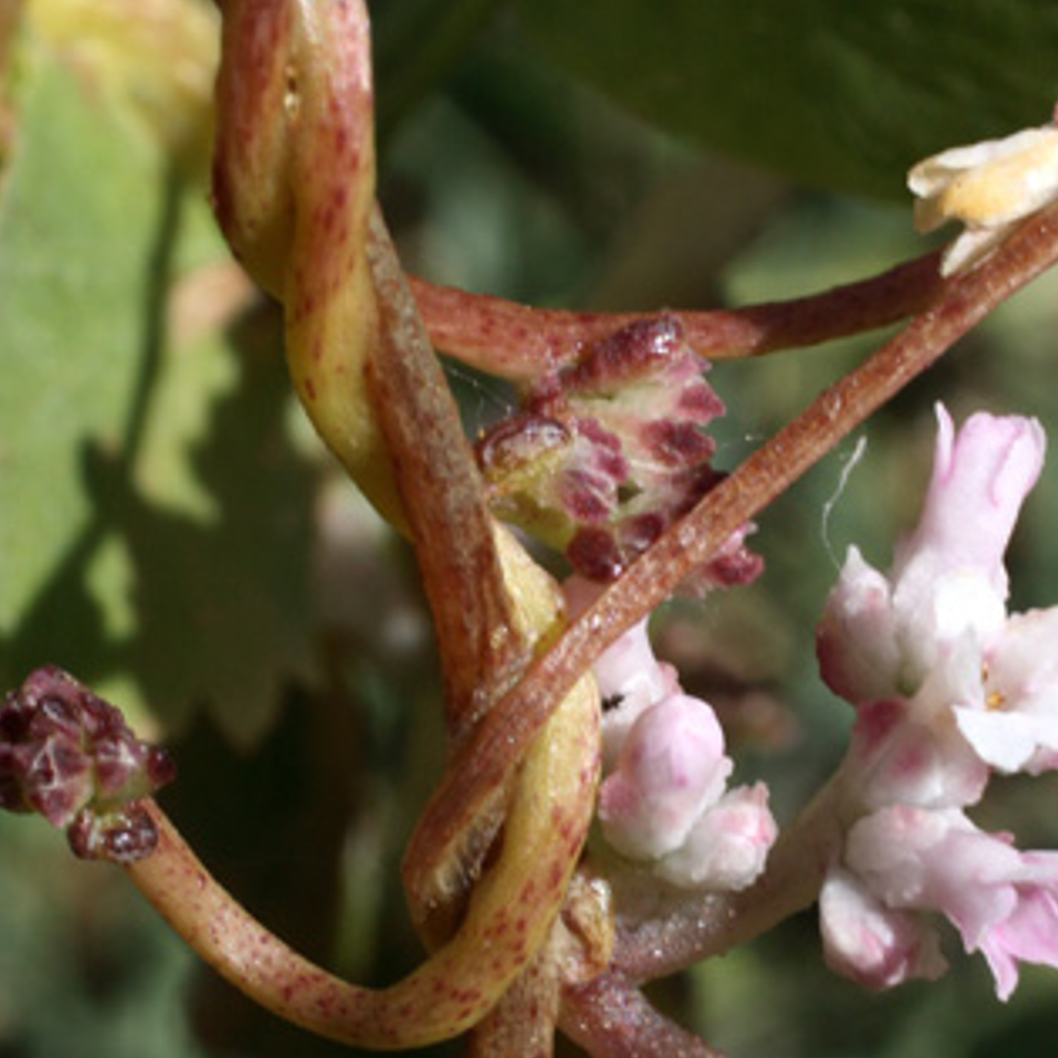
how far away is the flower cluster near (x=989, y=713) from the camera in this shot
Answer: 3.2 inches
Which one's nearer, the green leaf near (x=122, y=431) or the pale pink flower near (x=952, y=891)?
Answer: the pale pink flower
